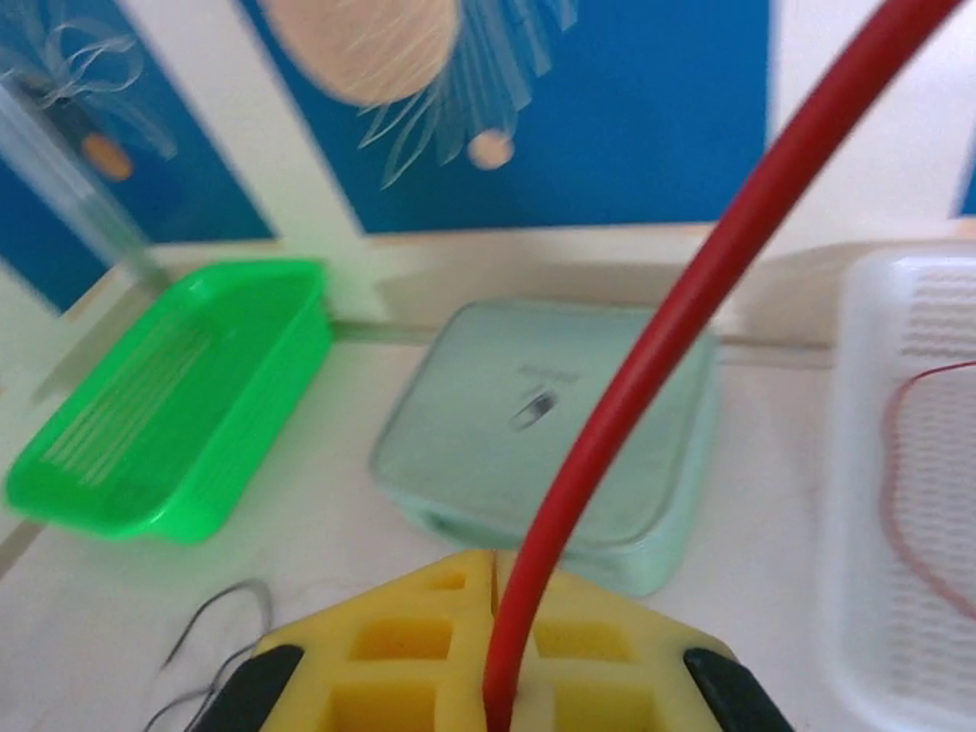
After flipping this image so left swaps with right, is the green basket @ (154, 449) on the right or left?
right
Does a rightward nudge carry the green basket @ (154, 449) away from the centre or toward the centre of the image?
toward the centre
After a pan to centre the white basket @ (900, 648) that goes twice as far as needed, on which side of centre does the white basket @ (900, 648) end up, right or left?
left
